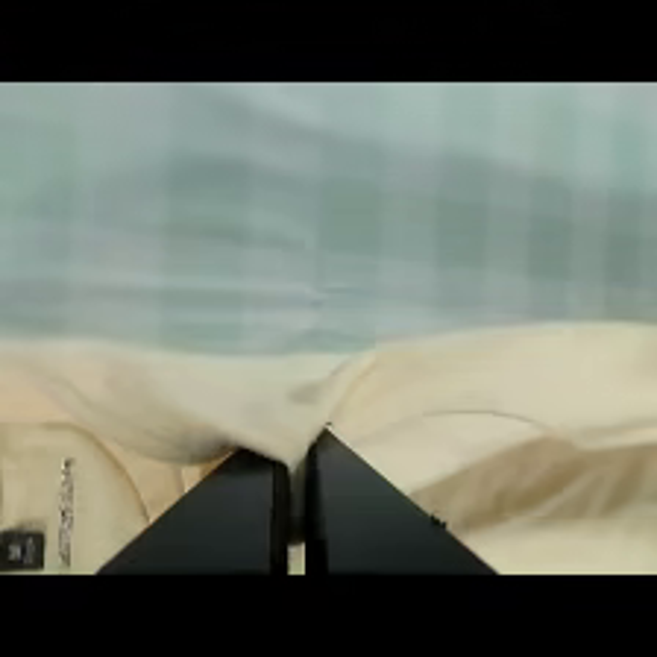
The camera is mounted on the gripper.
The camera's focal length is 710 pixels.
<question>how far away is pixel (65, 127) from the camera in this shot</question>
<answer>26.6 cm</answer>
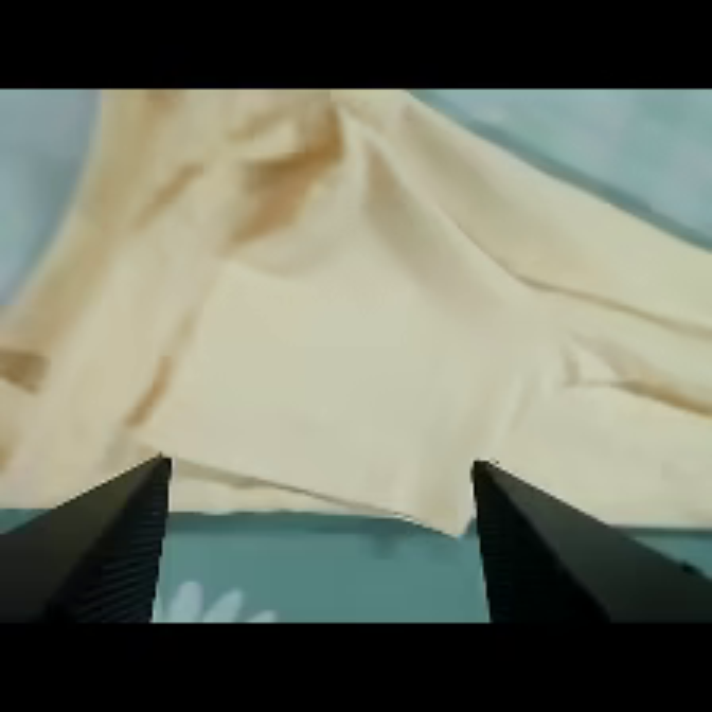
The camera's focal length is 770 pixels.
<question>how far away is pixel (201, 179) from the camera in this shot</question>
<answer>29.4 cm</answer>
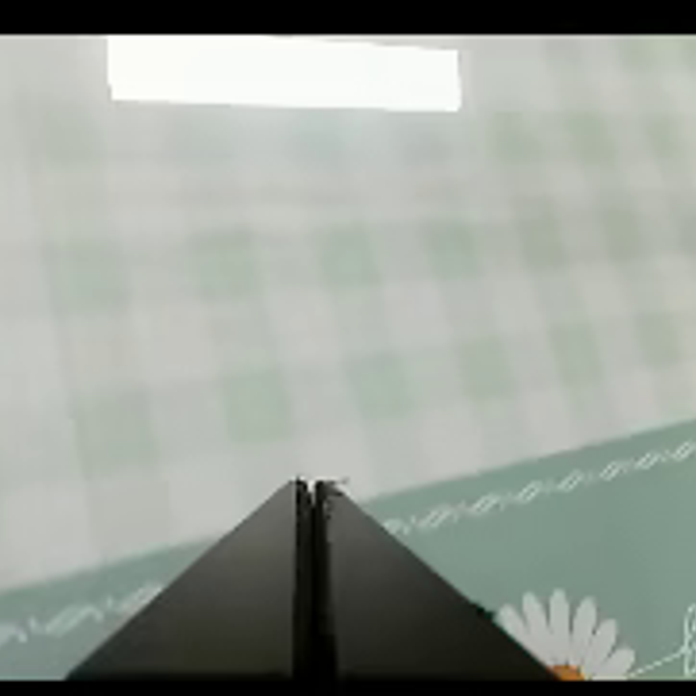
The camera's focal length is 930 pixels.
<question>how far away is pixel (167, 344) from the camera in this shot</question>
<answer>48.3 cm</answer>
